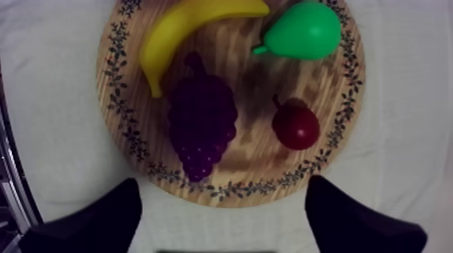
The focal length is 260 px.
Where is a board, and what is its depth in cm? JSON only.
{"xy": [121, 101], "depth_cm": 24.9}
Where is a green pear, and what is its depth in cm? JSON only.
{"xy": [303, 32], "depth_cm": 22.5}
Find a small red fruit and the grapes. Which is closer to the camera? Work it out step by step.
Small red fruit: at (295, 126), depth ≈ 25.6 cm
Grapes: at (200, 122), depth ≈ 23.1 cm
Compare the depths: 23.1 < 25.6
Closer: grapes
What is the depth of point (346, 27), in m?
0.27
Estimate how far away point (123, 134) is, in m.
0.26
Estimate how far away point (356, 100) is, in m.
0.29
